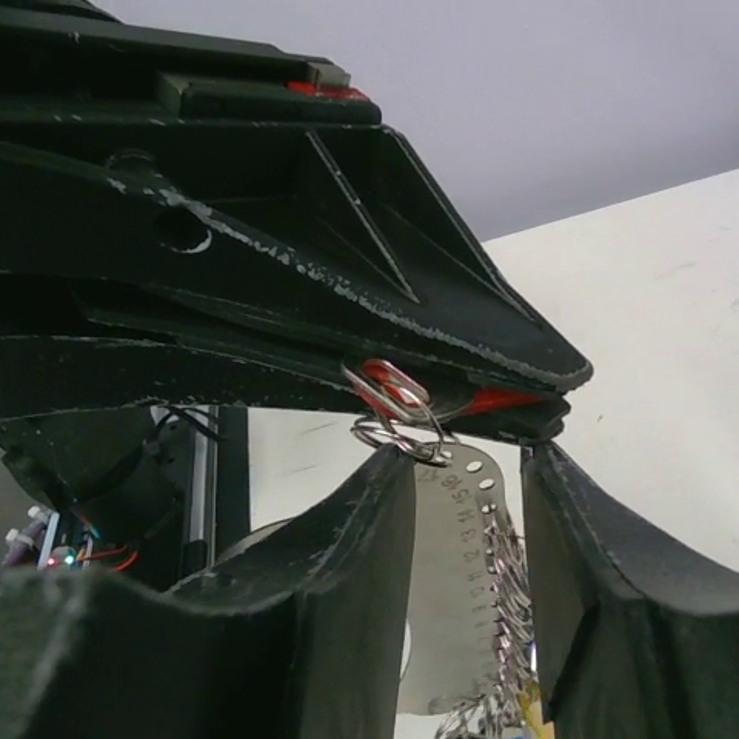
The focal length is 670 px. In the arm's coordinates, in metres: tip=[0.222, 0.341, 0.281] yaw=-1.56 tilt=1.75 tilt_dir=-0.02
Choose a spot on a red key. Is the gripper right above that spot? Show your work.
Red key: at (501, 401)
Going straight down, the gripper lands at: (455, 448)
Offset right in the picture ≈ 0.012 m
Offset up in the picture ≈ 0.002 m
Picture right, in the arm's axes = (cos(yaw), sin(yaw)) = (cos(-1.56), sin(-1.56)) = (0.011, -1.000)
Picture up, in the arm's axes = (-sin(yaw), cos(yaw)) = (1.000, 0.011)
Move = offset right * picture right + offset up * picture up = 0.012 * (0.011, -1.000) + 0.002 * (1.000, 0.011) = (0.002, -0.012) m
New position = tip + move = (0.222, 0.341) + (0.002, -0.012) = (0.224, 0.329) m
Distance to move = sqrt(0.002^2 + (-0.012)^2) = 0.012 m
Lined up (within 0.02 m)? 0.012 < 0.02, so yes
